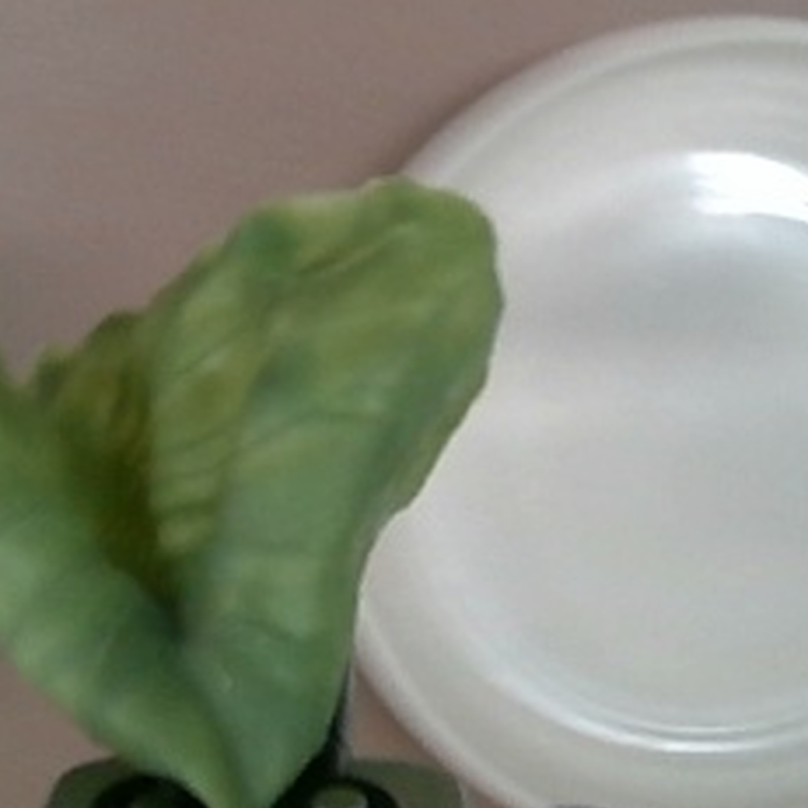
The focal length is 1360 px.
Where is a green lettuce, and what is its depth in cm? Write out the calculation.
Location: (155, 512)
Endpoints: (3, 645), (335, 194)
Size in pixels = √((335 − 3)² + (645 − 194)²) = 560 px
Physical size ≈ 5.4 cm
Distance = focal length × physical size ÷ size in pixels = 1360 × 5.4 ÷ 560 = 13.1 cm
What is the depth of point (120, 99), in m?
0.33
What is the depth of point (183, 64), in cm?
33.0
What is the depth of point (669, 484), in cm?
33.1
